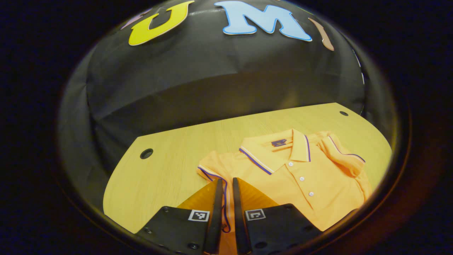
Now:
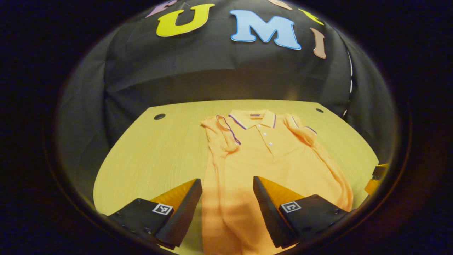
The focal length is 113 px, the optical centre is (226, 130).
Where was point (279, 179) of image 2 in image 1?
out of view
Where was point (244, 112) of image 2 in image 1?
[262, 139]
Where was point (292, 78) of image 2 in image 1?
[309, 77]
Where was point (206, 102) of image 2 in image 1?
[205, 124]
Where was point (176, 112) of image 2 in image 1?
[166, 145]
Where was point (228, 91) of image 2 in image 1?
[232, 105]
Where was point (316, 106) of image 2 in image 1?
[339, 108]
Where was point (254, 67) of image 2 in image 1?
[262, 67]
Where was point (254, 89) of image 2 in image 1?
[267, 97]
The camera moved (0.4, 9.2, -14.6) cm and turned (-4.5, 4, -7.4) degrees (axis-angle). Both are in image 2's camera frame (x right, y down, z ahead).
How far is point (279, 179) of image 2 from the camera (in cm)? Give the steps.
In image 1: out of view, so can't triangulate
Depth ≈ 19.7 cm
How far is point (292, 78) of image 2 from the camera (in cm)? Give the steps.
In image 1: (309, 77)
Lens distortion: too large to triangulate
Depth ≈ 50.1 cm
